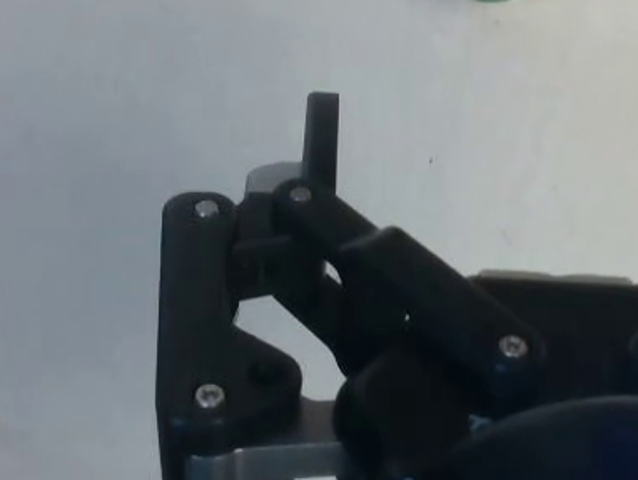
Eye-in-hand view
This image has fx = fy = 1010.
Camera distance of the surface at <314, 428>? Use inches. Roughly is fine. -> 6 inches
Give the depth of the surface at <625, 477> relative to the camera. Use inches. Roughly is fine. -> 4 inches
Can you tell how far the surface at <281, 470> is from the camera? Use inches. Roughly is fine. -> 6 inches
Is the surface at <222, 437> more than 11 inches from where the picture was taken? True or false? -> false
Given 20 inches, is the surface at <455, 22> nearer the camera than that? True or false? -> true
